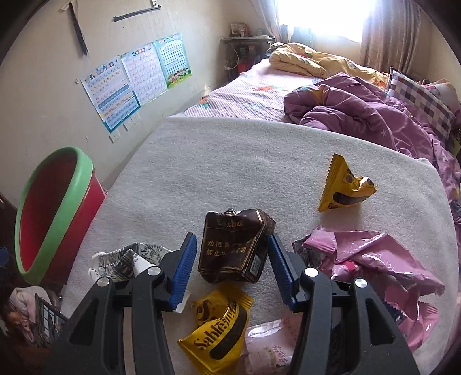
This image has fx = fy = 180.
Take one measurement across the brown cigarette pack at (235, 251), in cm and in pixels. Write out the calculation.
Physical span ≈ 4.9 cm
Opposite edges: (231, 280), (242, 210)
Apparent span = √((242 - 231)² + (280 - 210)²) = 71 px
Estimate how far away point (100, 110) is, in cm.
100.5
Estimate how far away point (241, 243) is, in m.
0.11
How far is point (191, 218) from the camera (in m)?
0.17
